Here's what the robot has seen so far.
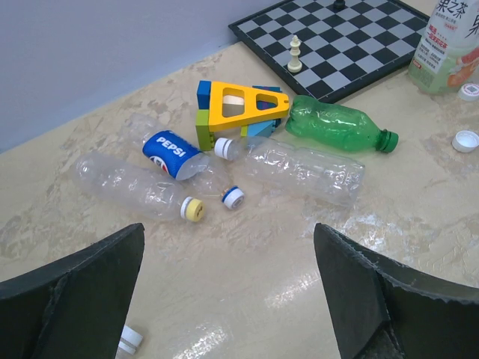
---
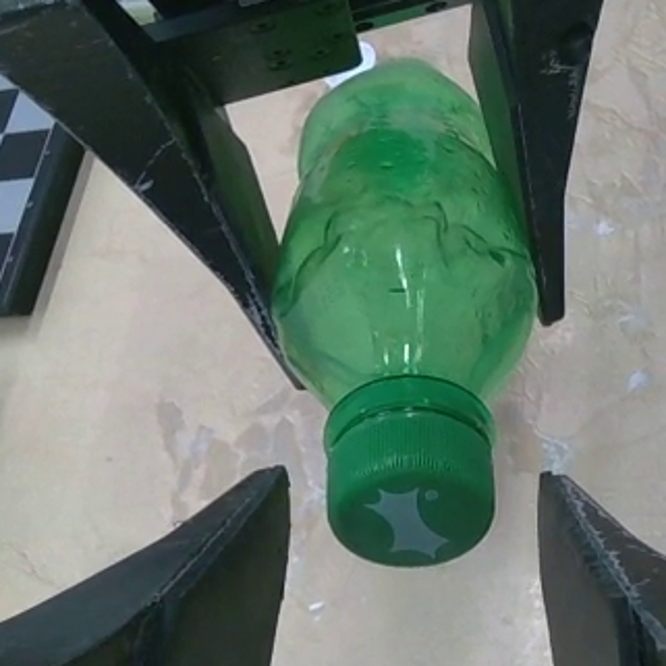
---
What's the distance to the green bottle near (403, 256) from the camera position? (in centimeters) 16.1 cm
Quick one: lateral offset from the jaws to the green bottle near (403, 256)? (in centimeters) 0.2 cm left
